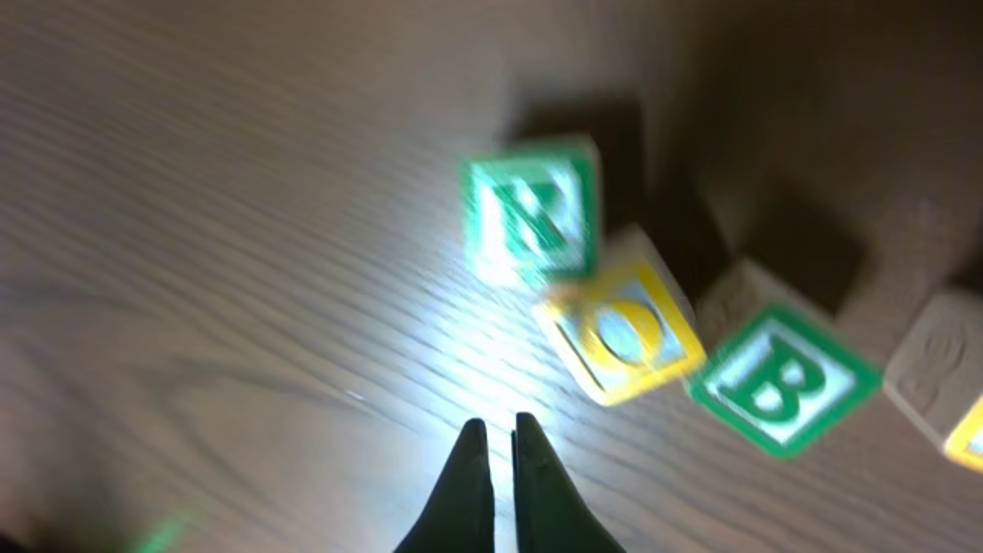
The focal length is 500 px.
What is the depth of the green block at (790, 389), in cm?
10.7
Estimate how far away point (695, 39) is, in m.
0.120
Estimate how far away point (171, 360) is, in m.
0.201
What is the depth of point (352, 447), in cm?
19.0
